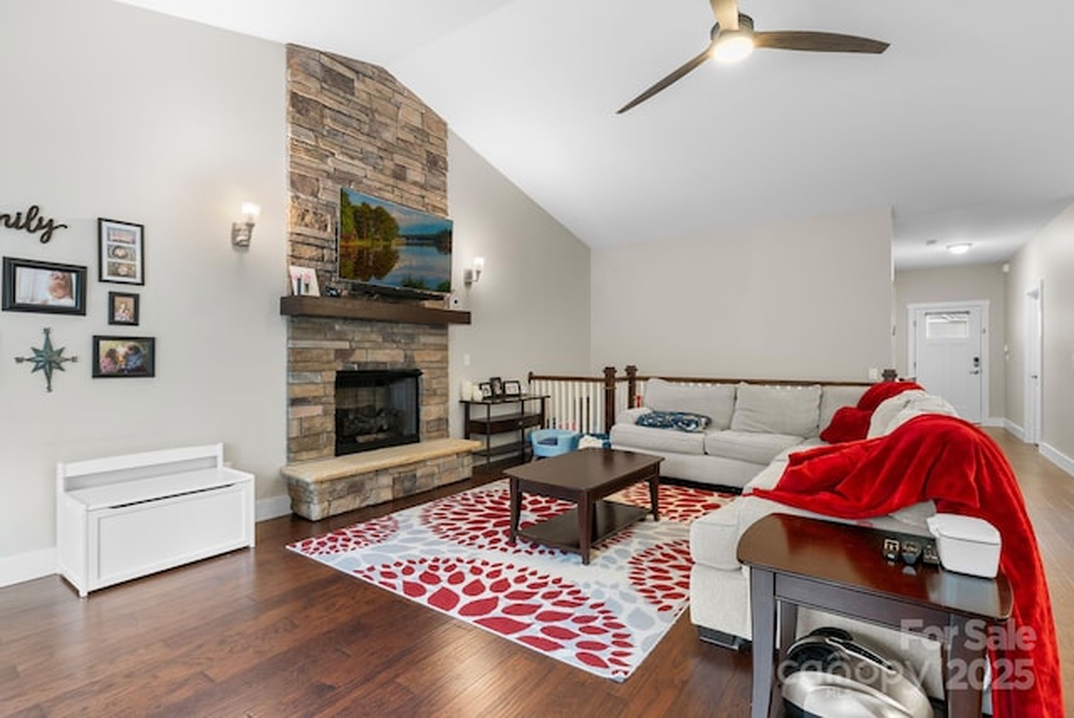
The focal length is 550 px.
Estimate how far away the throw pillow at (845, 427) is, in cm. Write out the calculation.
Opposite edges: (820, 433), (869, 426)
True size ≈ 36.0 cm
Size in the image = √((869 − 820)² + (433 − 426)²) = 49 px
Depth = focal length × true size / size in the image = 550 × 36.0 / 49 = 404.1 cm
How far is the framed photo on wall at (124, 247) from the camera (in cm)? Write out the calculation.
Opposite edges: (120, 220), (120, 283)
True size ≈ 36.9 cm
Size in the image = 283 − 220 = 63 px
Depth = focal length × true size / size in the image = 550 × 36.9 / 63 = 322.1 cm
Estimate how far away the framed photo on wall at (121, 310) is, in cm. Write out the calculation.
Opposite edges: (123, 292), (123, 325)
True size ≈ 19.8 cm
Size in the image = 325 − 292 = 33 px
Depth = focal length × true size / size in the image = 550 × 19.8 / 33 = 330.0 cm
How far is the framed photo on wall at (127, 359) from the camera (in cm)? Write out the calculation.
Opposite edges: (92, 356), (155, 356)
True size ≈ 37.0 cm
Size in the image = 155 − 92 = 63 px
Depth = focal length × true size / size in the image = 550 × 37.0 / 63 = 323.0 cm
